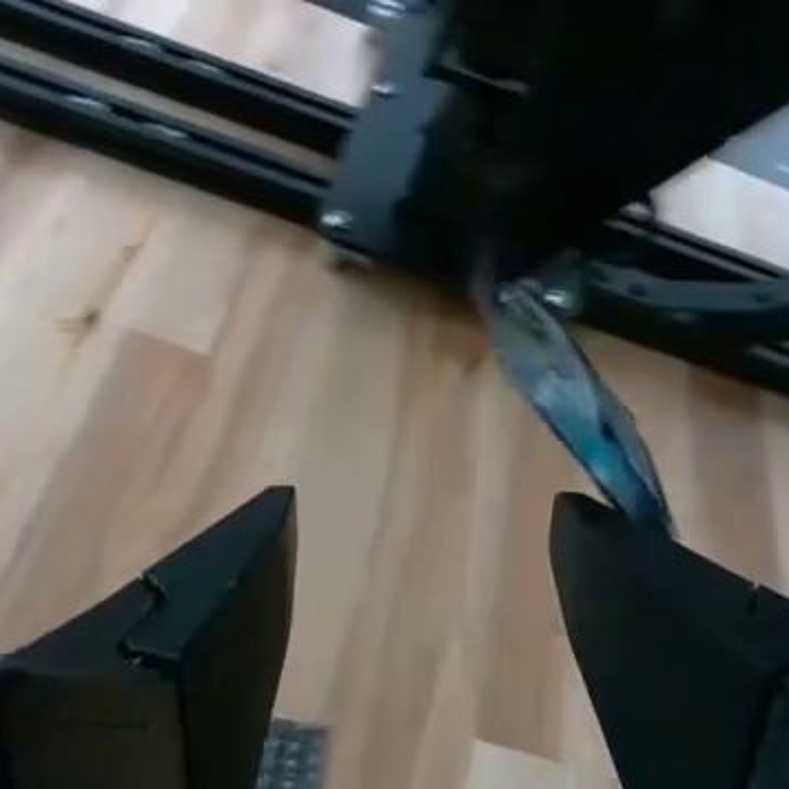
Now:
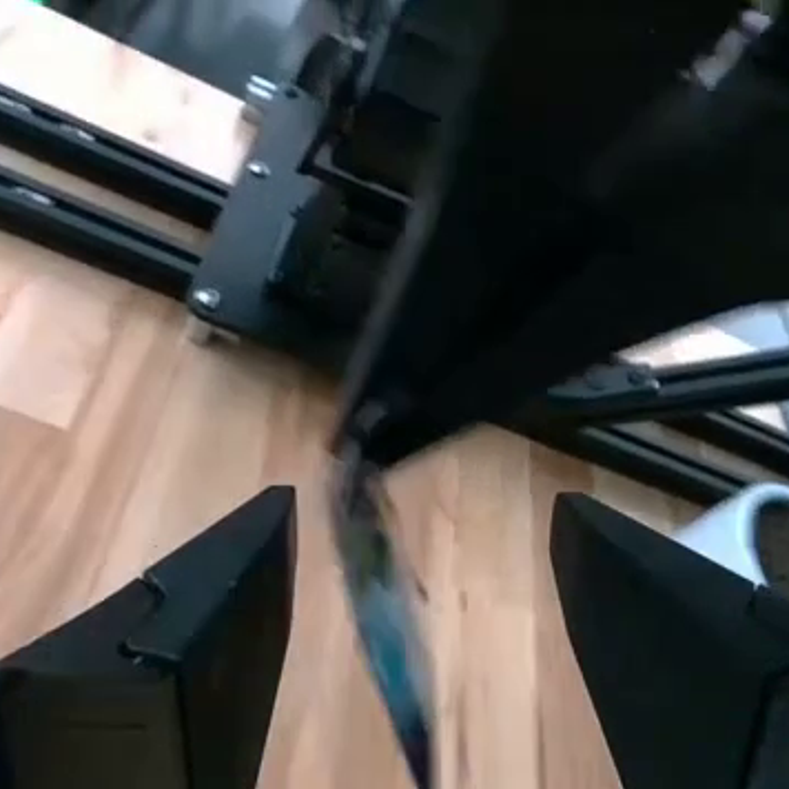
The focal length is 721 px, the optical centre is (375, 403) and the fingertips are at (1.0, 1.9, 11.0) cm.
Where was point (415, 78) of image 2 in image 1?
out of view
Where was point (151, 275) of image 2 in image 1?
[281, 203]
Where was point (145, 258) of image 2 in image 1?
[274, 184]
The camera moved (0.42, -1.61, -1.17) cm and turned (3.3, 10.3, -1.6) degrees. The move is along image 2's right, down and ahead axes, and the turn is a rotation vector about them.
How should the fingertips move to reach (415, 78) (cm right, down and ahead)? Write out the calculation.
Match in image 1: out of view, so can't triangulate
Depth ≈ 25.1 cm
Right of the camera = (x - centre x) · depth / focal length = (415 - 375) · 25.1 / 721 = 1.4 cm
Down from the camera = (y - centre y) · depth / focal length = (78 - 403) · 25.1 / 721 = -11.3 cm
Offset = (right, down, depth) - fingertips = (1.4, -11.3, 25.1) - (1.0, 1.9, 11.0) = (0.4, -13.2, 14.1) cm
Between the fingers? no
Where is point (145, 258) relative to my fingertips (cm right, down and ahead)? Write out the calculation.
Match in image 1: (274, 184)
Lens distortion: small
With the camera's turn undone = (274, 184) rotated by (-3.3, -10.3, 1.6) degrees = (146, 216)
Shift in y = 216 - 258 = -42 px
Pixels from centre = 216 - 403 = -187 px
Depth = (focal length · move down - pixels from centre · move ahead) / shift = (721 · (-1.61) - (-187) · (-1.17)) / (-42) = (-1160.81 - 218.79) / (-42) = -1379.6 / (-42) = 32.8 cm
Right of the camera = (x - centre x) · depth / focal length = (145 - 375) · 32.8 / 721 = -10.5 cm
Down from the camera = (y - centre y) · depth / focal length = (258 - 403) · 32.8 / 721 = -6.6 cm
Offset = (right, down, depth) - fingertips = (-10.5, -6.6, 32.8) - (1.0, 1.9, 11.0) = (-11.5, -8.5, 21.8) cm
Between the fingers? no
